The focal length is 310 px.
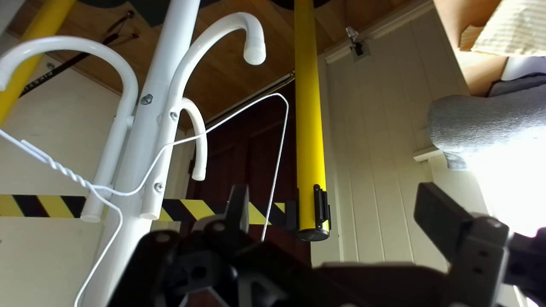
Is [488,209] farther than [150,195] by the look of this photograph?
Yes

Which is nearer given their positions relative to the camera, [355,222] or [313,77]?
[313,77]

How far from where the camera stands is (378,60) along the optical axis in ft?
4.455

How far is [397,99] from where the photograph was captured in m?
1.201

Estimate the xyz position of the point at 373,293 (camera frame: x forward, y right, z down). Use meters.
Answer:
(0.084, 0.027, 0.037)

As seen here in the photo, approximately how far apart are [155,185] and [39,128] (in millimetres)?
1573

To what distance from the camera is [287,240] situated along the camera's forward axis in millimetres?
1240

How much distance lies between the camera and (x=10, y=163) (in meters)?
1.352

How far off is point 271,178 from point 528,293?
138.7 centimetres

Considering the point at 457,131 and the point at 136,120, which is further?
the point at 457,131

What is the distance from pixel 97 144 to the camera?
165.0 cm

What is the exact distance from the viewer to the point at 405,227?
97.1 centimetres

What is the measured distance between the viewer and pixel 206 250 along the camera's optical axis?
0.111 meters

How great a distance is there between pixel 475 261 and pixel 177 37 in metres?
0.421

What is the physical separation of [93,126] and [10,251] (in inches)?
27.56

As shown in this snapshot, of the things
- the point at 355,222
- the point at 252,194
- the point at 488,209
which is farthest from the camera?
the point at 252,194

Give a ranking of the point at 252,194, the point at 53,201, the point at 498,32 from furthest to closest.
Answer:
the point at 252,194 > the point at 53,201 > the point at 498,32

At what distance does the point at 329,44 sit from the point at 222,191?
0.942 metres

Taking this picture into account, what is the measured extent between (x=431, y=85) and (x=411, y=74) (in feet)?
0.340

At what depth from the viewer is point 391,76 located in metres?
1.274

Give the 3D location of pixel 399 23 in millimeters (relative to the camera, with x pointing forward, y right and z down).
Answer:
(1371, 546, -581)

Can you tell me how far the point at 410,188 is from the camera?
1016 millimetres

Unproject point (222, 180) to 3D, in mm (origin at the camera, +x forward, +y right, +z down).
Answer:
(1737, -295, 138)
